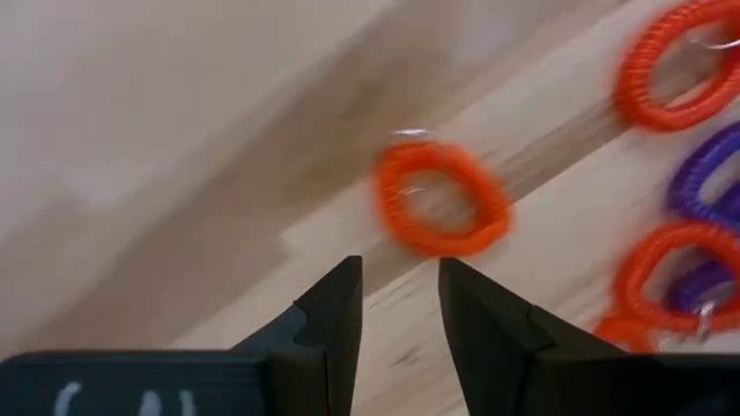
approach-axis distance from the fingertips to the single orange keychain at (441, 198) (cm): 4
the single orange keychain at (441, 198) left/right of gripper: right
